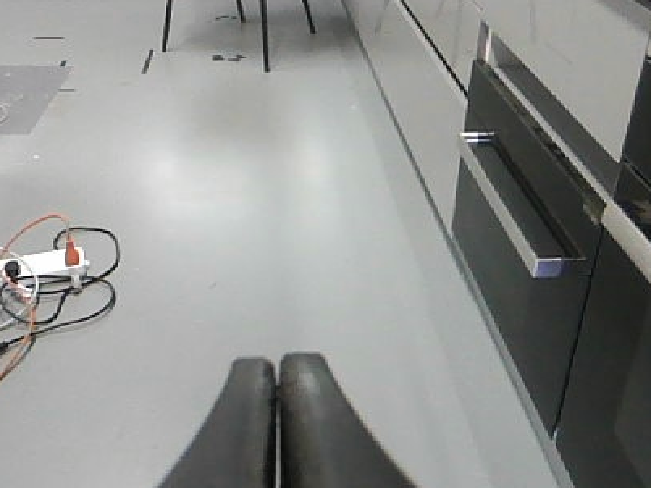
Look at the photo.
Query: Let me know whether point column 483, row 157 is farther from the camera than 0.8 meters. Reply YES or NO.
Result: YES.
